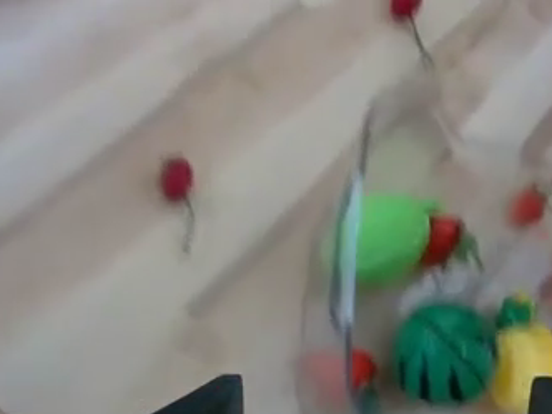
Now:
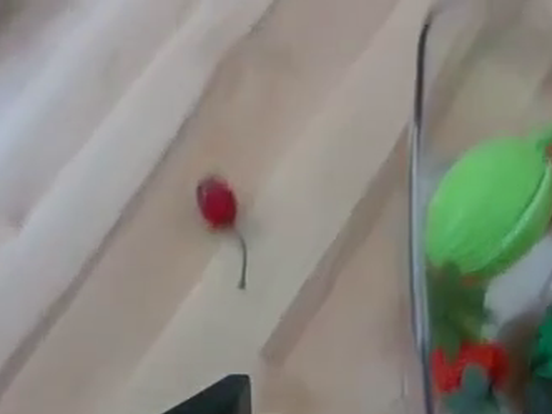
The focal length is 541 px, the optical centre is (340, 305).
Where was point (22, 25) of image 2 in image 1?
out of view
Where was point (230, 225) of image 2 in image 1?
[182, 199]
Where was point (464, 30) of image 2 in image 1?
[387, 105]
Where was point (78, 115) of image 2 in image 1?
[64, 74]
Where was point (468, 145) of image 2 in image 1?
[375, 188]
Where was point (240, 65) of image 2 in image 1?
[213, 77]
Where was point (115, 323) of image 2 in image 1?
[62, 254]
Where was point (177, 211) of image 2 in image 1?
[136, 177]
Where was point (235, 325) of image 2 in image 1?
[169, 279]
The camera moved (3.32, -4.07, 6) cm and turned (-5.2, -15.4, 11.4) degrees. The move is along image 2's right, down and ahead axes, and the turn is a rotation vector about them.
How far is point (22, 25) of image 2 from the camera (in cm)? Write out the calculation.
In image 1: out of view, so can't triangulate
Depth ≈ 28.0 cm
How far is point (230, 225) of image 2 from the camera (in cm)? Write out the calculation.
In image 1: (182, 199)
Lens distortion: small
Corrected for the turn = (182, 199) rotated by (5.2, 15.4, -11.4) degrees = (307, 172)
Shift in x = 307 - 230 = 77 px
Pixels from centre = 307 - 340 = -33 px
Depth = (focal length · move right - pixels from centre · move ahead) / shift = (541 · 3.32 - (-33) · 6) / 77 = (1796.12 - (-198)) / 77 = 1994.12 / 77 = 25.9 cm
